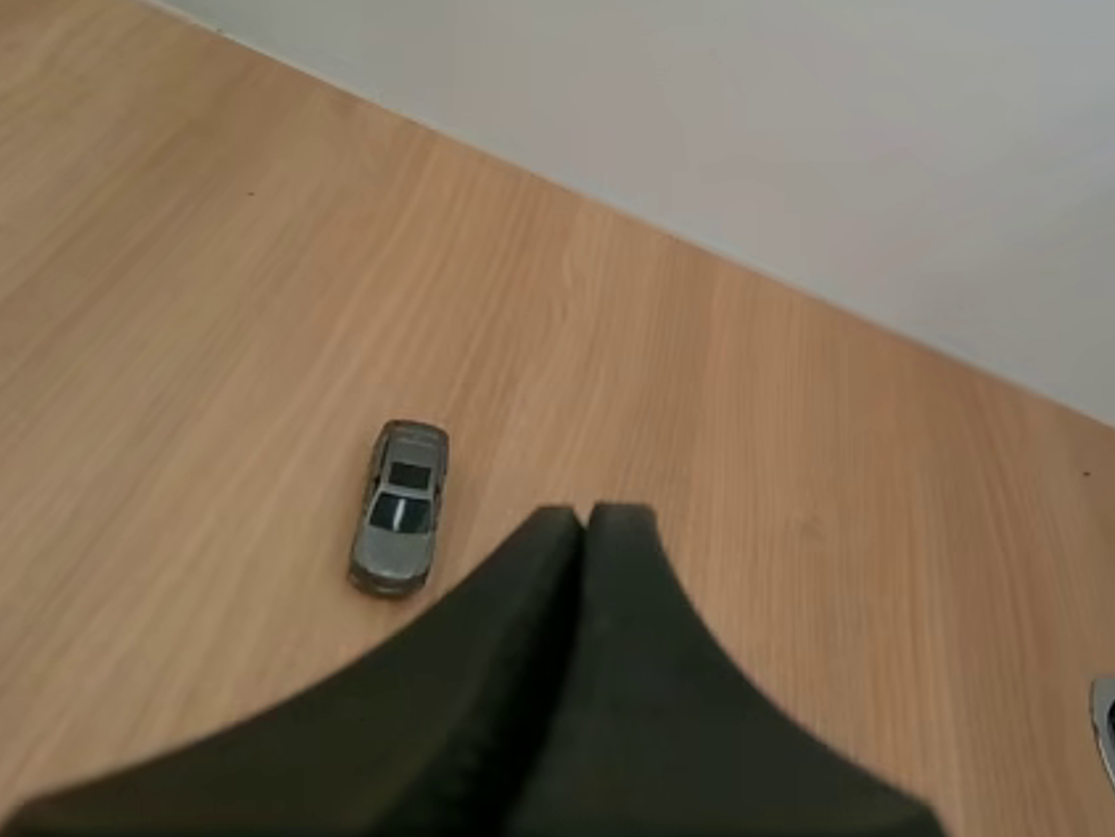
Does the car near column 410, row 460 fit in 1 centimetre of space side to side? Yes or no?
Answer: No.
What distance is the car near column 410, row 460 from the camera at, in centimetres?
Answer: 35.9 centimetres.
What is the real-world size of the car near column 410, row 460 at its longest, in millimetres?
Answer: 63 millimetres.
